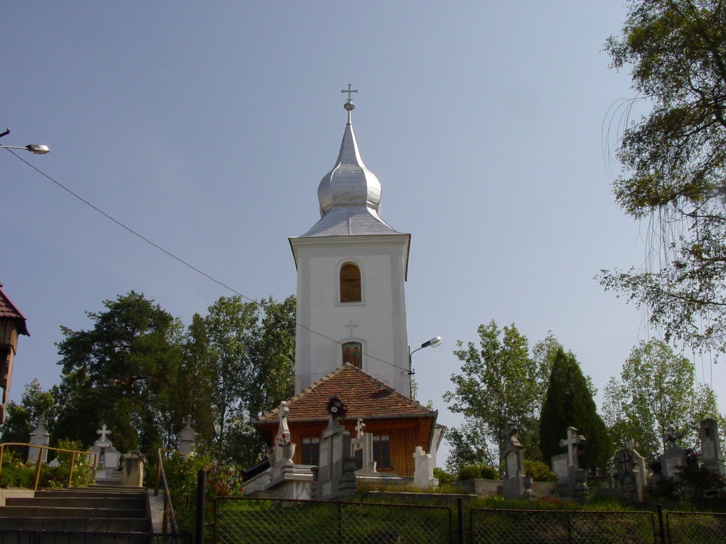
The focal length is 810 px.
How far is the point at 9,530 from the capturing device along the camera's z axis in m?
9.86

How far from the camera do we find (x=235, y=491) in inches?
607

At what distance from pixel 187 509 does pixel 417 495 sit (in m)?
5.16

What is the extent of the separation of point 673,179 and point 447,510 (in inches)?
254

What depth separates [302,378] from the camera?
3222cm

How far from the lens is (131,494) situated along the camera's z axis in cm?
1450

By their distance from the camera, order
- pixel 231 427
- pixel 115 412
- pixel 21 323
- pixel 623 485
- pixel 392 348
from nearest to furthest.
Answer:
pixel 21 323 < pixel 623 485 < pixel 392 348 < pixel 115 412 < pixel 231 427

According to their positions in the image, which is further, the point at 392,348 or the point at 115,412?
the point at 115,412

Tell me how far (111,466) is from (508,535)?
18.7m

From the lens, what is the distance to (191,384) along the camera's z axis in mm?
41564

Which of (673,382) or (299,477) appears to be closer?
(299,477)

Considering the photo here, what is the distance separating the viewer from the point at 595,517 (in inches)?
434

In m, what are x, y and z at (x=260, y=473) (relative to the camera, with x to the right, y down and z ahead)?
(-2.64, 5.21, 20.79)

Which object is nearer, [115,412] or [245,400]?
[115,412]

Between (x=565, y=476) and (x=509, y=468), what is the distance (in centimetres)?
389

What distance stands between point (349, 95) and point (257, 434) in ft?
62.3

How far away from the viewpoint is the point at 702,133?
13002 mm

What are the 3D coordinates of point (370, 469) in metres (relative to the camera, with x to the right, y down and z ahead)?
(0.18, 4.95, 20.27)

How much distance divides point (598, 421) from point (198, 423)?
63.3 feet

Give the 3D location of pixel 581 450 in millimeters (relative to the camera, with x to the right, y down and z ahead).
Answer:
(6351, 5193, 23626)

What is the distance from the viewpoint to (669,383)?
4220cm

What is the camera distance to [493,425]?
42.7m

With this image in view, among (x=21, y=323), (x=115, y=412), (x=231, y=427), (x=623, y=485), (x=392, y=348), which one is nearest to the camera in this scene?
(x=21, y=323)
